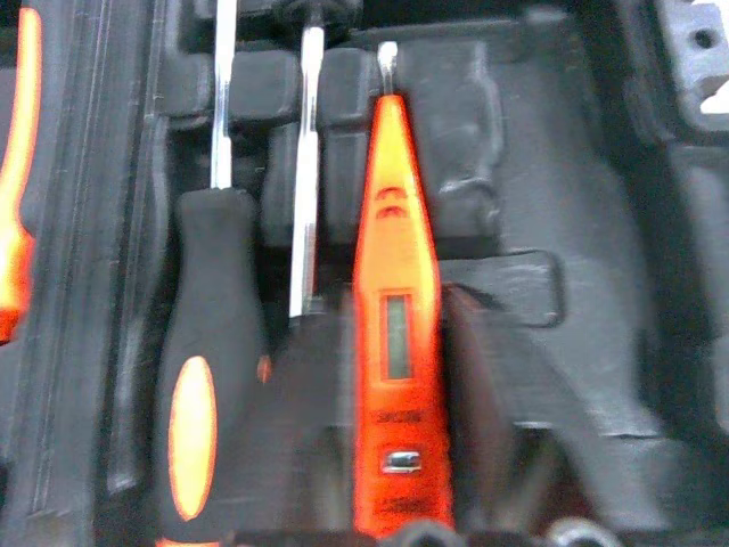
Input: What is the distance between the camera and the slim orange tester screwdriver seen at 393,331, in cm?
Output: Around 8.6cm
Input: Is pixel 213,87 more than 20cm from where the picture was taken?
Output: No
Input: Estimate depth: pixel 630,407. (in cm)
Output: Around 10.3cm
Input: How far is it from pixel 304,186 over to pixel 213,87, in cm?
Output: Around 3.3cm
